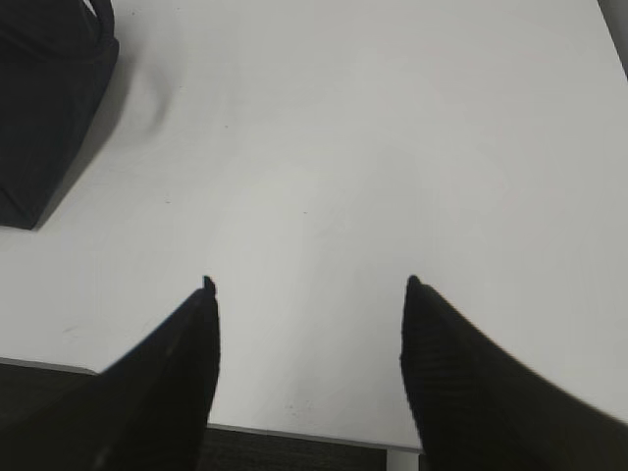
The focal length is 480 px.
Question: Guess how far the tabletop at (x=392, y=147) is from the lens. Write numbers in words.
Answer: eighteen inches

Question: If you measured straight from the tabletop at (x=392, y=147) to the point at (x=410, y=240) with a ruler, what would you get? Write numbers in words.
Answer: four inches

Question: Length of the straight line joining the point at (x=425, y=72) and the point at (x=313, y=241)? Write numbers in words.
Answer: ten inches

